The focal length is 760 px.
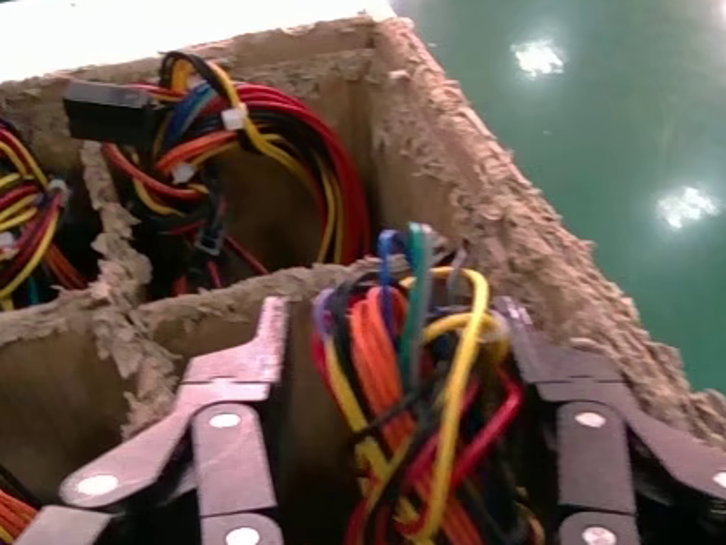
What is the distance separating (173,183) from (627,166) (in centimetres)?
170.9

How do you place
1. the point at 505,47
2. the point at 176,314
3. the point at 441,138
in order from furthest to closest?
the point at 505,47
the point at 441,138
the point at 176,314

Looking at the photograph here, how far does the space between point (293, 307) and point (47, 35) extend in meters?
0.741

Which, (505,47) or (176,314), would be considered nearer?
(176,314)

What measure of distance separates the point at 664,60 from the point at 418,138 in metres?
2.094

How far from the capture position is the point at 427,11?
232.0 cm

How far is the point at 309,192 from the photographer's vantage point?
0.271 meters

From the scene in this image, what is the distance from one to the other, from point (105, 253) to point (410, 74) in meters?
0.109

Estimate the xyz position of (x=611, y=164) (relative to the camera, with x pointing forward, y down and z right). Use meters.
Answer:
(1.792, -0.248, 0.575)

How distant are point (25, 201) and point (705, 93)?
2.050 metres

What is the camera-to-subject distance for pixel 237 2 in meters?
0.855

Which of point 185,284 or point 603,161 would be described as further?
point 603,161

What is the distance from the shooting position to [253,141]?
0.223m

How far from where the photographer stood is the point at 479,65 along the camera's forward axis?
210.5 cm

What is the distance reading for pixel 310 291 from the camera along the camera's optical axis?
0.666 feet

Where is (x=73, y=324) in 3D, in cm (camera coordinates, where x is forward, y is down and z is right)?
(20.0, 1.4, -7.7)

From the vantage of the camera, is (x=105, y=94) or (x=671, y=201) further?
(x=671, y=201)

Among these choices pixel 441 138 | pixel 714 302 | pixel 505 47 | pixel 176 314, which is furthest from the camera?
pixel 505 47

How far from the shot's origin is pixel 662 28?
7.264 feet

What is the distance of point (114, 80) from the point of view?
0.248m

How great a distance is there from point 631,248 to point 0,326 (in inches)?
60.99

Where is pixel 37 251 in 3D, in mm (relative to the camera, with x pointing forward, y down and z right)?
(227, -6, -99)

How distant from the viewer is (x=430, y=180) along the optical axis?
23.0 cm
